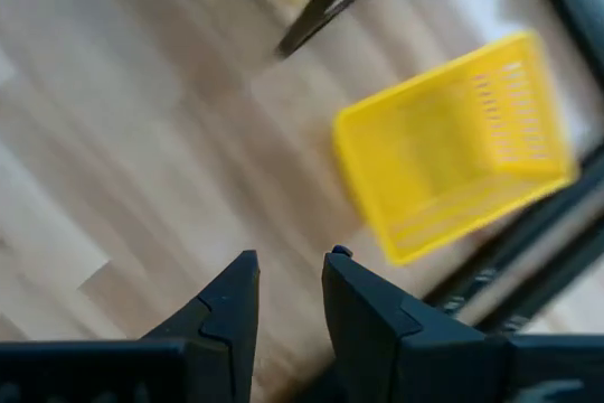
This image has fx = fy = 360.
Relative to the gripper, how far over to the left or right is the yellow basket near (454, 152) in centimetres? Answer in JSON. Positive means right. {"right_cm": 16.2}
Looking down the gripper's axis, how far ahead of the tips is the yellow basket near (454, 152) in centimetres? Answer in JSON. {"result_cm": 21.6}
